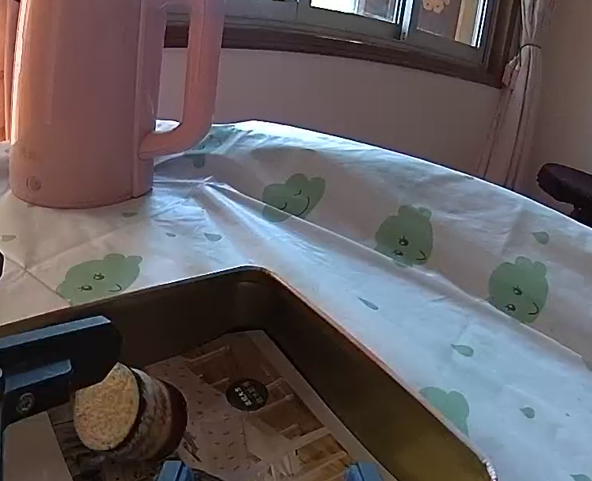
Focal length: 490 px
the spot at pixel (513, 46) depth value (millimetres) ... 2021
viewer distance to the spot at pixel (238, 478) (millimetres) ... 169
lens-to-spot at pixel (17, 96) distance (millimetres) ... 363
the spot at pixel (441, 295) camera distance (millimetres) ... 319
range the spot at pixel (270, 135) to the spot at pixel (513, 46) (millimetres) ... 2078
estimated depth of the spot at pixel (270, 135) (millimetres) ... 442
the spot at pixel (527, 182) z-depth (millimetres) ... 2229
